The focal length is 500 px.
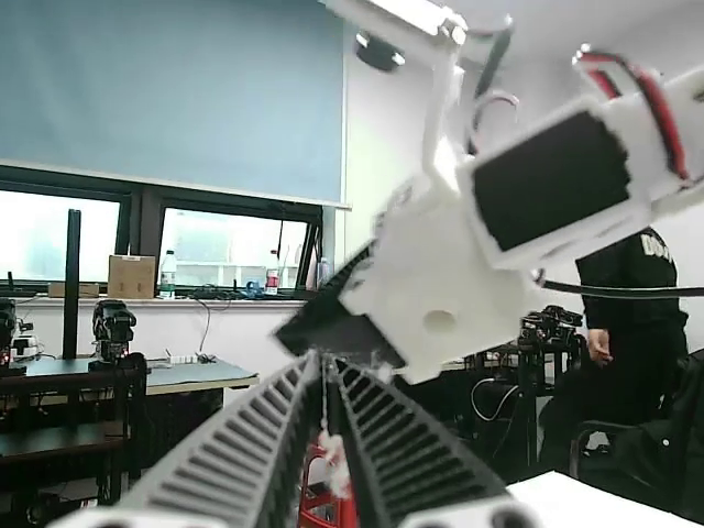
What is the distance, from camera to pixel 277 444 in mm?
89

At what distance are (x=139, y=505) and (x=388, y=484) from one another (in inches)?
1.54

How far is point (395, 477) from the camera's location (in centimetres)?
8.5

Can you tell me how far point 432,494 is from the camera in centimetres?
8.1

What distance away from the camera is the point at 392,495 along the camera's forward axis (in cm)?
8.1

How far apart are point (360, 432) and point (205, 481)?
29 mm

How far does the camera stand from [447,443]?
0.302 ft

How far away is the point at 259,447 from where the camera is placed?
8.8 cm

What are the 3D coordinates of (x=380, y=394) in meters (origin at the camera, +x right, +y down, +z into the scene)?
(0.008, 0.028, 0.105)

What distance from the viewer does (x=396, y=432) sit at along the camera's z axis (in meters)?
0.095

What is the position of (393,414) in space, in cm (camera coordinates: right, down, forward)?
(1.0, 3.1, 9.9)

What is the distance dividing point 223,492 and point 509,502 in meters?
0.044

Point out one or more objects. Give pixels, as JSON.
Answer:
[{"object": "small white plug", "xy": [339, 473]}]

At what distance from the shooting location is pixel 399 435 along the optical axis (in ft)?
0.309
